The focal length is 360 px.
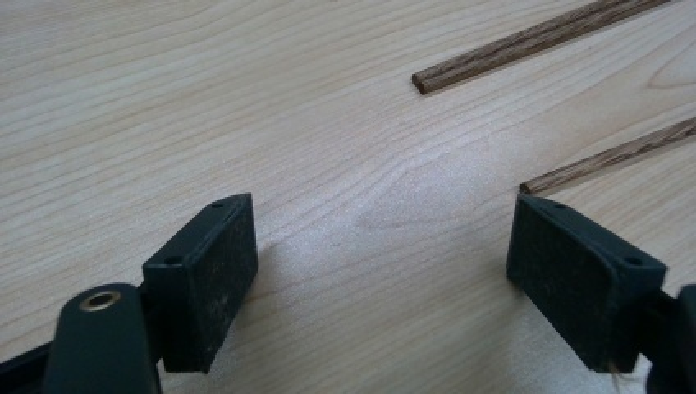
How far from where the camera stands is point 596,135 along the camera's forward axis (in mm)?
165

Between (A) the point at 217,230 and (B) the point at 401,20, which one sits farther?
(B) the point at 401,20

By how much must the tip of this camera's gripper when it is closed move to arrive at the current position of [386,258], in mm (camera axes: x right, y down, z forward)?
(5, 16, 24)

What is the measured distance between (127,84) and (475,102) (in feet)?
0.529

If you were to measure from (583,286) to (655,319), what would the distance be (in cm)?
1.3

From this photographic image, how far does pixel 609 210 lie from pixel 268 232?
145mm

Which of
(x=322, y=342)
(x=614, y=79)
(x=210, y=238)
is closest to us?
(x=210, y=238)

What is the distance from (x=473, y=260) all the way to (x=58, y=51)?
20.8 centimetres

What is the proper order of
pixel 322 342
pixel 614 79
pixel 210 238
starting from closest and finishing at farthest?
pixel 210 238, pixel 322 342, pixel 614 79

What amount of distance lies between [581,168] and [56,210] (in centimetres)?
21.9

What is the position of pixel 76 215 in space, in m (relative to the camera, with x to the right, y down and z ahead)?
(-0.105, 0.007, 0.136)

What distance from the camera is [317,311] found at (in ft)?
0.422

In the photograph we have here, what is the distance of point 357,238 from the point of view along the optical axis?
14.0 cm

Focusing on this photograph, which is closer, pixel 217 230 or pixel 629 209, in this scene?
pixel 217 230

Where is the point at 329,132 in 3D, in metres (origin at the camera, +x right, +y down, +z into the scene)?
(-0.009, -0.029, 0.160)

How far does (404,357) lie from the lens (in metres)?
0.123

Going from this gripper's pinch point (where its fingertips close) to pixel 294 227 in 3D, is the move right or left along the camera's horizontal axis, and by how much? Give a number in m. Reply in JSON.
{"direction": "left", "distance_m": 0.031}

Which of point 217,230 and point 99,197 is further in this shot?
point 99,197

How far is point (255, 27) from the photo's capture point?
0.599 feet

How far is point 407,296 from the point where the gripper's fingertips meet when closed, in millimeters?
37

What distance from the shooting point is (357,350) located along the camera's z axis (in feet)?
0.409

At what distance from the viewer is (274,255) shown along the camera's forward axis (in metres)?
0.136

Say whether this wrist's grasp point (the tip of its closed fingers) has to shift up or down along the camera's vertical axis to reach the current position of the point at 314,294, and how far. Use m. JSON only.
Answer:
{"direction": "down", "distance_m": 0.028}

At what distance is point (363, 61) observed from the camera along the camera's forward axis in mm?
177

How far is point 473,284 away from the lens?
135 millimetres

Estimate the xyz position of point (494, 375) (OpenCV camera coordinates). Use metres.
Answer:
(0.051, 0.062, 0.123)

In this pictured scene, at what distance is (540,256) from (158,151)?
5.72 inches
